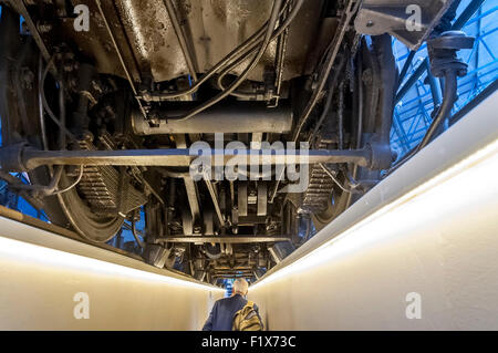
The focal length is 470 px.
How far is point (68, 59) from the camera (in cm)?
267.8
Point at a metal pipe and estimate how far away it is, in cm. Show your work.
Location: (179, 157)
Opposite edges: (0, 157), (369, 157)
Size in the image = 369 - 0 = 369 px
True size ~ 198.1 cm
Distance from the camera = focal length * true size / size in the image = 470 * 198.1 / 369 = 252.3 cm
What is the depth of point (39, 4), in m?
2.524
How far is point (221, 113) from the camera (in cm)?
303.8
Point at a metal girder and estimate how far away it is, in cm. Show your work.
Location: (226, 239)
Opposite edges: (157, 239), (289, 238)
Size in the image = sqrt((289 - 157)**2 + (239 - 238)**2) = 132 px
True size ~ 135.6 cm
Distance from the camera = focal length * true size / size in the image = 470 * 135.6 / 132 = 482.8 cm
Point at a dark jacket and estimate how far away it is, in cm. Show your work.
Location: (225, 313)
Opposite edges: (203, 330), (244, 298)
Size in the image = sqrt((244 - 203)**2 + (330 - 298)**2) = 52 px
True size ~ 44.8 cm
Distance from the camera = focal length * true size / size in the image = 470 * 44.8 / 52 = 404.9 cm
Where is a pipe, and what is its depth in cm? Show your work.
Location: (220, 121)
Opposite edges: (132, 124), (291, 116)
Size in the image = sqrt((291 - 132)**2 + (124 - 116)**2) = 159 px
True size ~ 103.5 cm
Distance from the camera = focal length * true size / size in the image = 470 * 103.5 / 159 = 305.9 cm
